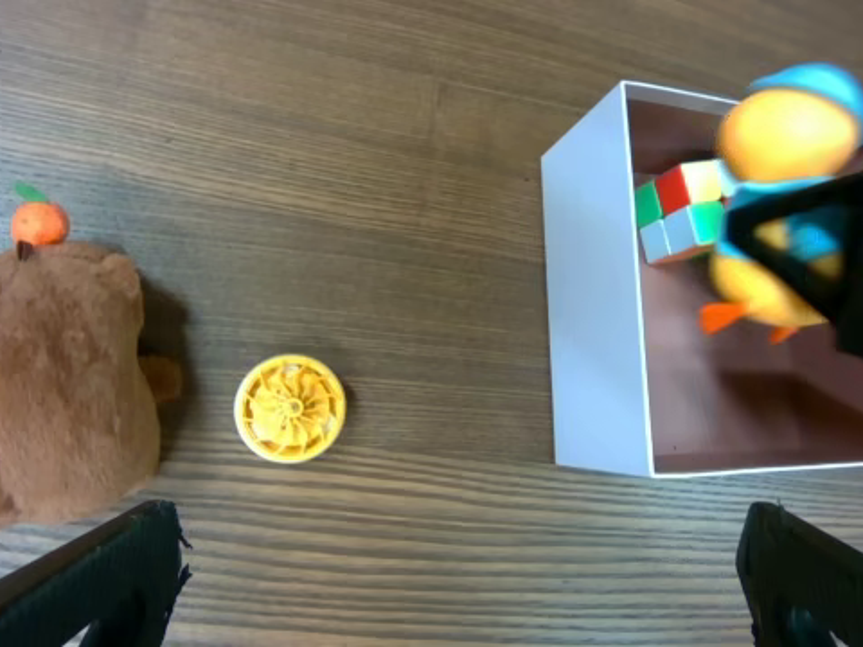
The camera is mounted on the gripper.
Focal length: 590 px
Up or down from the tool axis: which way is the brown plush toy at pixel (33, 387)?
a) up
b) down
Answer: b
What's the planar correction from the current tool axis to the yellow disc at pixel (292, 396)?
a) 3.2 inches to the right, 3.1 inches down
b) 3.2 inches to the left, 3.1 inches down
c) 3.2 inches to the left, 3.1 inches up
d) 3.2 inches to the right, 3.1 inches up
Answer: b
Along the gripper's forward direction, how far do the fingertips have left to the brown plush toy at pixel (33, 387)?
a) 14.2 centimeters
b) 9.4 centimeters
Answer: b
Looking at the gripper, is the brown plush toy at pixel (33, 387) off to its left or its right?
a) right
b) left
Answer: b
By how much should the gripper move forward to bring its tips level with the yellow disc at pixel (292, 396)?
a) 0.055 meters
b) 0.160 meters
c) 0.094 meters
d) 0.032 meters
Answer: b
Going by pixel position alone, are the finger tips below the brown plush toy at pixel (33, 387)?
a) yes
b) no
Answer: a
